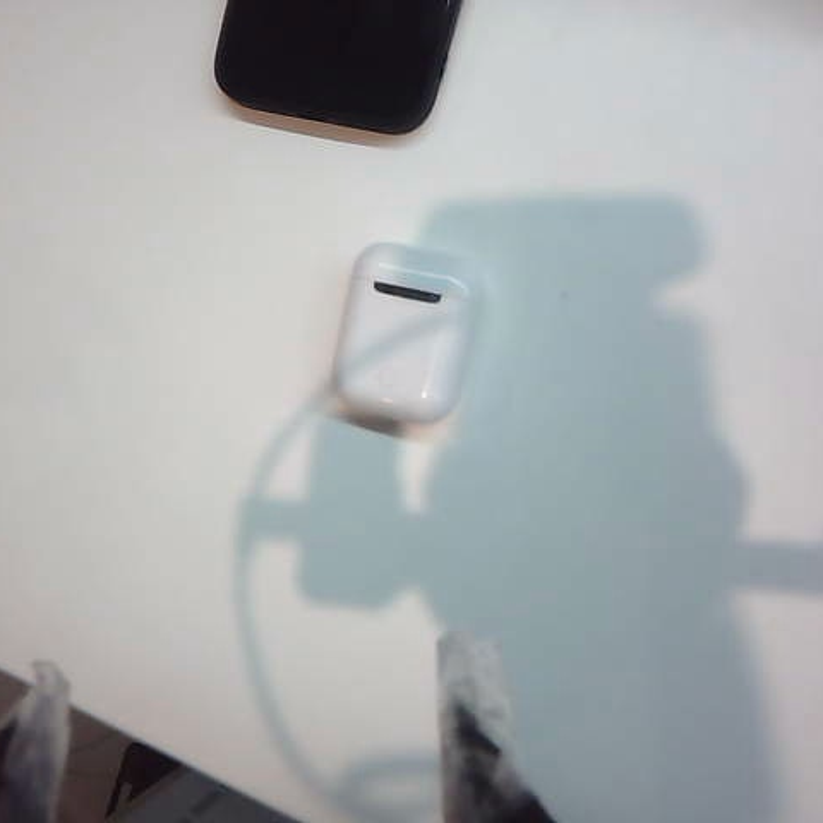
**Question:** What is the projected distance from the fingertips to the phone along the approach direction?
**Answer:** It's 22.6 centimetres.

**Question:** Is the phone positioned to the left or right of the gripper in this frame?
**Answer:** Right!

